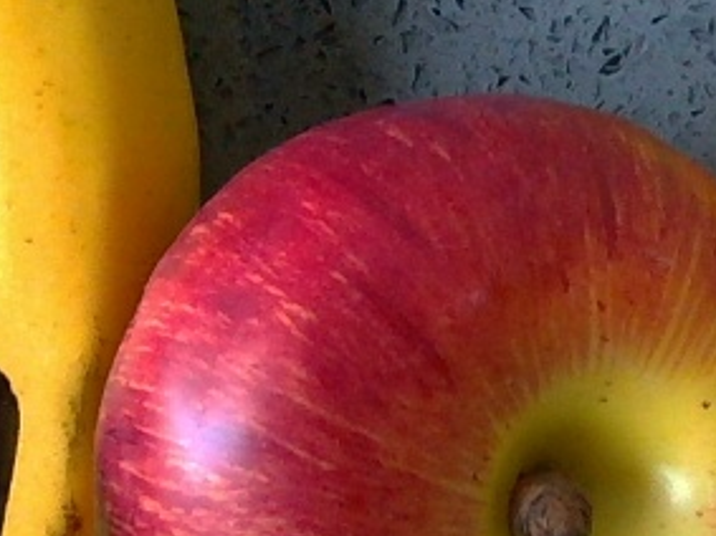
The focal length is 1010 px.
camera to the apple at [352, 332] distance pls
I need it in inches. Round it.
The camera is 3 inches from the apple at [352, 332].

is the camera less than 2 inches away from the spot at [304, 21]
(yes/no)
No.

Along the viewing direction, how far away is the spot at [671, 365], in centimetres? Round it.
Estimated at 8 centimetres.

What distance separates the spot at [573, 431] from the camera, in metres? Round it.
That's 0.08 metres.

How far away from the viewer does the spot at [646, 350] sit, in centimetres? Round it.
Depth: 8 centimetres.

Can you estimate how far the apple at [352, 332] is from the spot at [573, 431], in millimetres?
Best guess: 21 millimetres.

